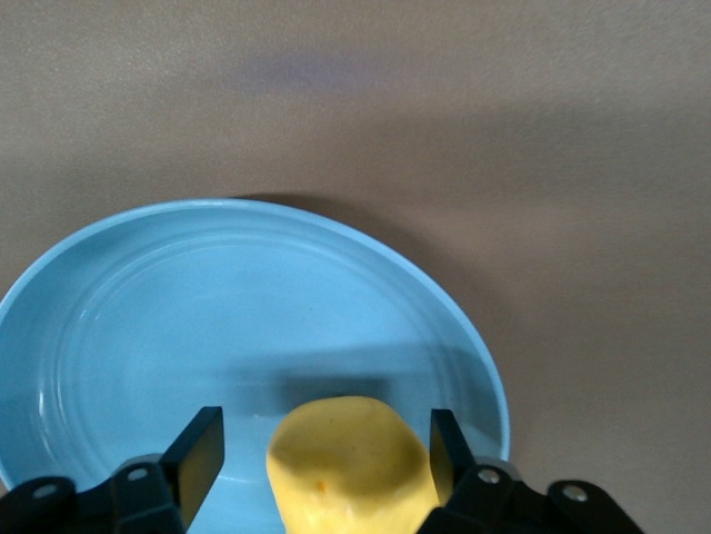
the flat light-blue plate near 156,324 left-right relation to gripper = Left.
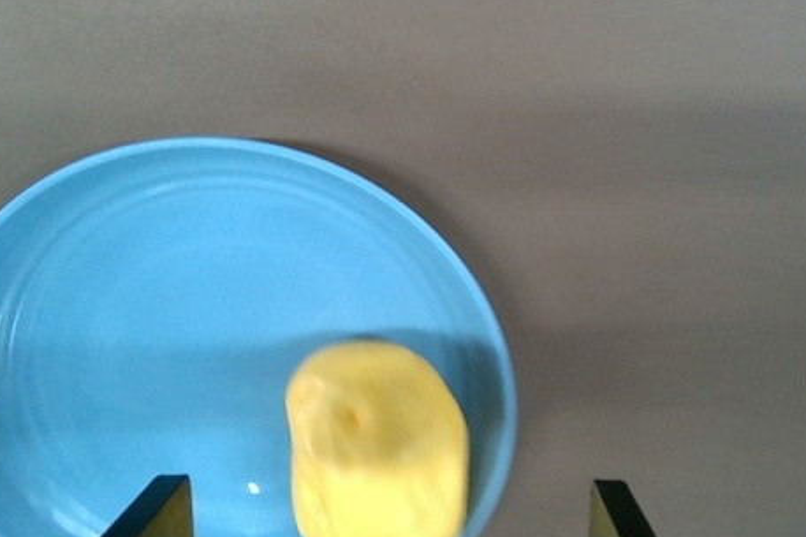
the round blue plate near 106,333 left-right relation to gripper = Left.
